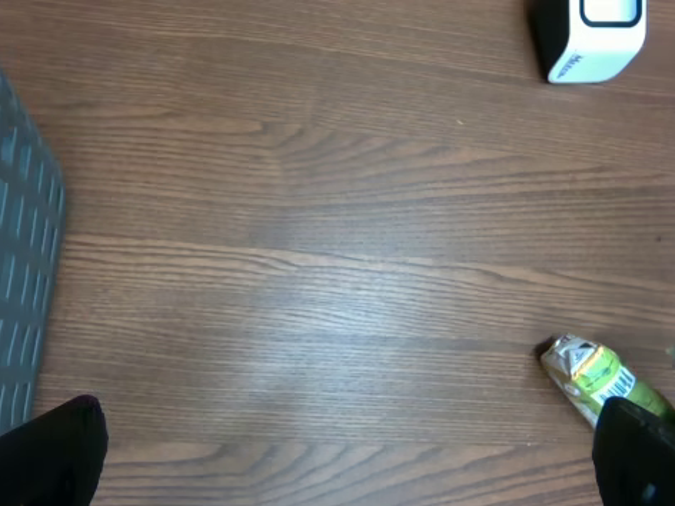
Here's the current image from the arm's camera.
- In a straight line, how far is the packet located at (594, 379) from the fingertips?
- 35.0 centimetres
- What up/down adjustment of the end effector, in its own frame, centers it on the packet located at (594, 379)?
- 18.0 centimetres down
